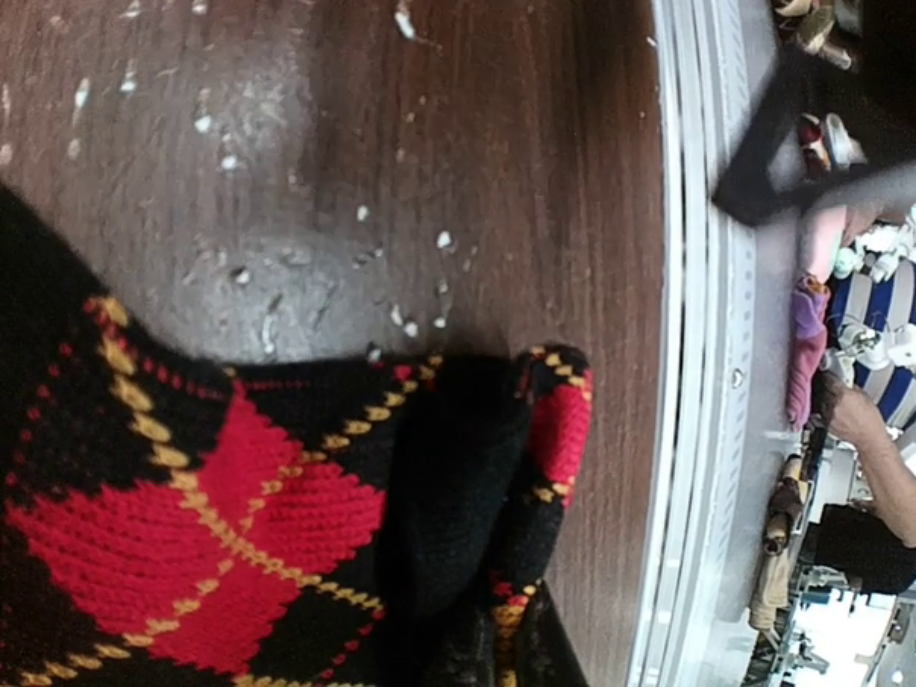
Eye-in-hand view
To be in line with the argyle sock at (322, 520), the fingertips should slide 2.5 cm left.
